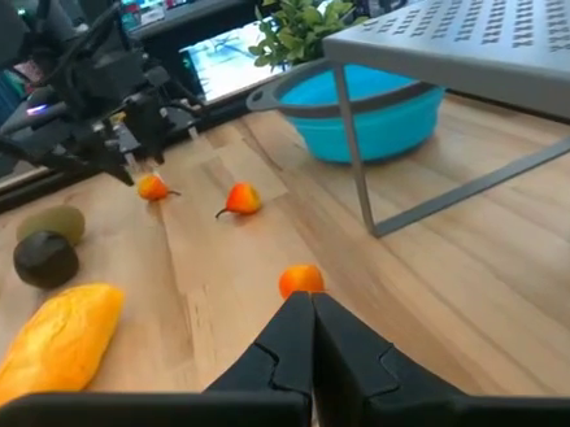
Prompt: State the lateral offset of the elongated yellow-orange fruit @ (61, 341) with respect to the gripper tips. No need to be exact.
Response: left by 149 mm

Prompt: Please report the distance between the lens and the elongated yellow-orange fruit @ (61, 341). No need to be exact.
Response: 269 mm

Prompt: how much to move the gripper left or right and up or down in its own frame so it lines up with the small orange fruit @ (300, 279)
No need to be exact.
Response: right by 5 mm, down by 69 mm

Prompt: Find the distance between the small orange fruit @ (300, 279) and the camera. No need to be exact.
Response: 280 mm

